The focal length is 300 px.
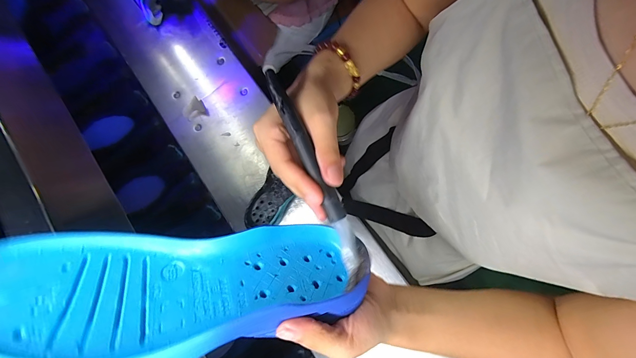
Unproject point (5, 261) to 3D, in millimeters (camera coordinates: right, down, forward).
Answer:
(-184, 49, 177)

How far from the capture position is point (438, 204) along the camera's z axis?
0.308 m

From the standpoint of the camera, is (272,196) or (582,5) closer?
(582,5)

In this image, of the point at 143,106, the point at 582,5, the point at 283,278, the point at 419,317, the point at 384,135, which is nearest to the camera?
the point at 582,5

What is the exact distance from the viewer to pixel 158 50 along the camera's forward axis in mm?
786

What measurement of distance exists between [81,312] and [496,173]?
0.905 ft

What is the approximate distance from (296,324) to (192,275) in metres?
0.081

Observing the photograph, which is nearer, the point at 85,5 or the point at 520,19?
the point at 520,19

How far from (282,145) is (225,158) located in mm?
526

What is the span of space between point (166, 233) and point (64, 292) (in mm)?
578

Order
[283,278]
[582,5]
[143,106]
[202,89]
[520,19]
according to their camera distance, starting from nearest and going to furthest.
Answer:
[582,5] → [520,19] → [283,278] → [202,89] → [143,106]

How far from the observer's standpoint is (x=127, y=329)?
0.175 m

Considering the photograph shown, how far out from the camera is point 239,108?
0.732 meters

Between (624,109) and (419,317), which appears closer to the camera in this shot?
(624,109)

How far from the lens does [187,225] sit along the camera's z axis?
72.1cm

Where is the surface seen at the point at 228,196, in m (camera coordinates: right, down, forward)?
(-0.206, 0.041, 0.692)

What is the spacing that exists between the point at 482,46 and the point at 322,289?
7.93 inches

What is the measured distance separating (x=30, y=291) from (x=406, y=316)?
251 mm

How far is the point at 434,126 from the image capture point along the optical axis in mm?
258

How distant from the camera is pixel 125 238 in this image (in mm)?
211

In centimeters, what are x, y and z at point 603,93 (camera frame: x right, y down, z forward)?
(14.4, -4.3, 15.2)

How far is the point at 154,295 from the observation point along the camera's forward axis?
0.196 meters

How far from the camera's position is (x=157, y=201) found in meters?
0.742
